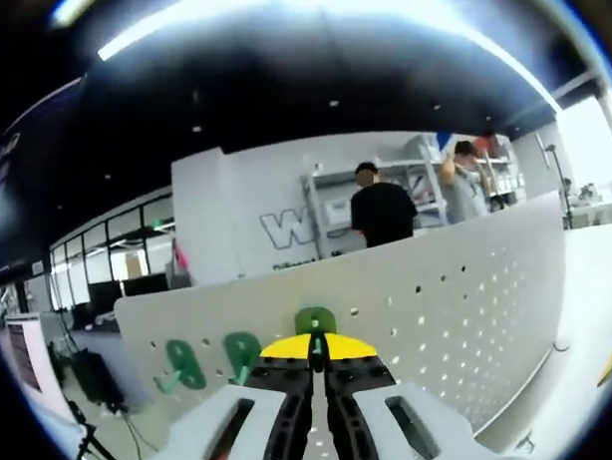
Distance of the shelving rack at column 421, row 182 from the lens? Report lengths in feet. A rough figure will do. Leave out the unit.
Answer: 9
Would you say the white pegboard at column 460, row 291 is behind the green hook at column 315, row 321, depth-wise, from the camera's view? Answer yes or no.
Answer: Yes
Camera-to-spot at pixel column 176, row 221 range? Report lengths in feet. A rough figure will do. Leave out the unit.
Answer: 8
